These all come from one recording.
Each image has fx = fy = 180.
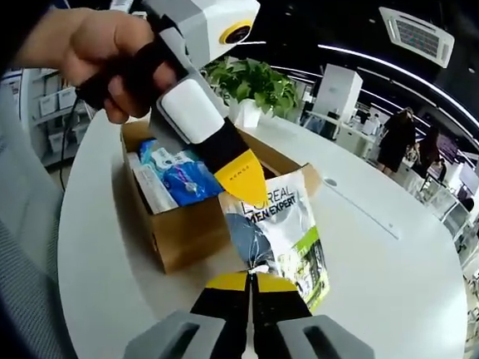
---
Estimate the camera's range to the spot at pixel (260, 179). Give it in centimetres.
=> 10.7 cm
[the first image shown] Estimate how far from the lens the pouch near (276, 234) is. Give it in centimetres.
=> 12.4 cm
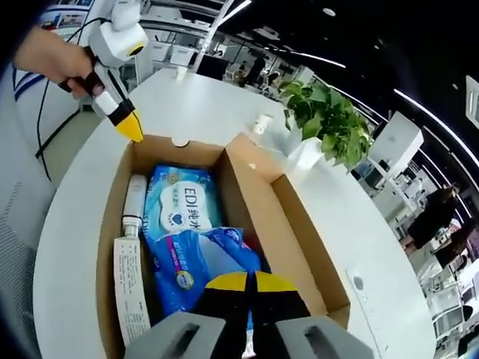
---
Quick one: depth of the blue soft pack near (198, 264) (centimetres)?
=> 12.0 cm
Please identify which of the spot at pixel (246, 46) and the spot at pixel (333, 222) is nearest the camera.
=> the spot at pixel (333, 222)
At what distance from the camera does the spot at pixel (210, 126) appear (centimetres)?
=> 55.0 cm
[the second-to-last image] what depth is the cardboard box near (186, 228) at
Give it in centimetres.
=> 14.3 cm
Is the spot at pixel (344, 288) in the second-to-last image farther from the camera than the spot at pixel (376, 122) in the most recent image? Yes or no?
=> no
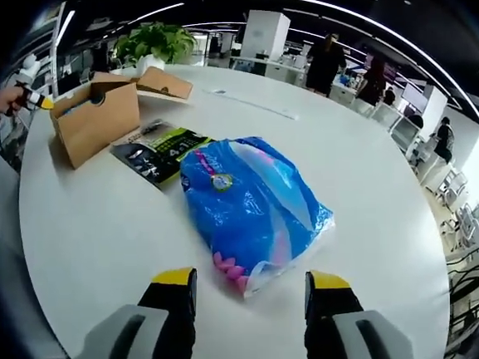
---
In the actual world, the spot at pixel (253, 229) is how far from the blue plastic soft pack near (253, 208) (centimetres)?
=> 1.6 cm
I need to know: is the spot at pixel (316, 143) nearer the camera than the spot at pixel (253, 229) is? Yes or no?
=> no
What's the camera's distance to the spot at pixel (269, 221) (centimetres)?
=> 11.6 cm
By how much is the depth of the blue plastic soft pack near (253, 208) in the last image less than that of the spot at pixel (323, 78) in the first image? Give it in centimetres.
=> 450.9 cm
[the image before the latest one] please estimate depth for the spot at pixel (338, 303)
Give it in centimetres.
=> 19.5 cm
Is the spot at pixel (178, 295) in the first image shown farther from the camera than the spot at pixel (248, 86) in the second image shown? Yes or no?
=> no
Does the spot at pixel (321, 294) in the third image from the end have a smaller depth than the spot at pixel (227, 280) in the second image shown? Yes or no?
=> no
